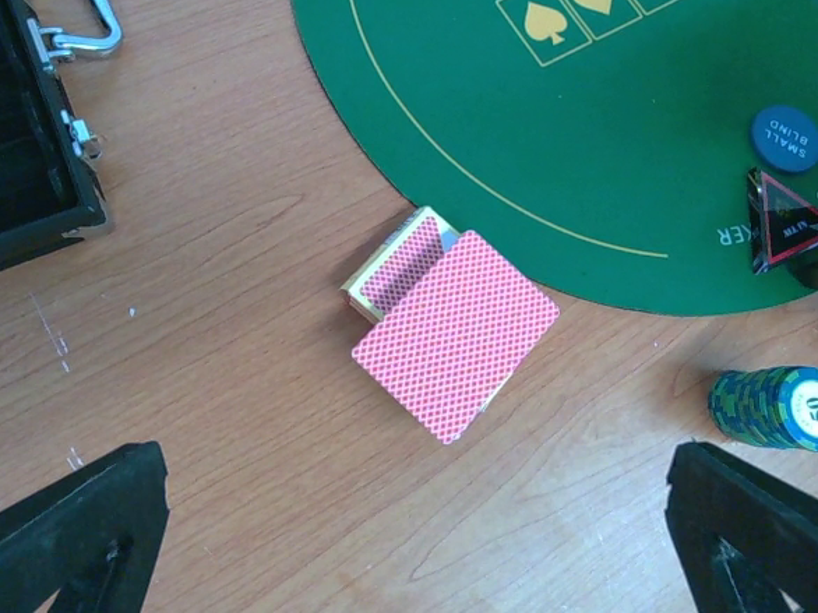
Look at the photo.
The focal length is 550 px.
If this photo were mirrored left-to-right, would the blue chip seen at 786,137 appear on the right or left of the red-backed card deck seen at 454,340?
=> left
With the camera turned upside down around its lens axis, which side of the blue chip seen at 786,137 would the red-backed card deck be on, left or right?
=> right
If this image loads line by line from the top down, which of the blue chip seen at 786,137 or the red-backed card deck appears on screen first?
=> the blue chip
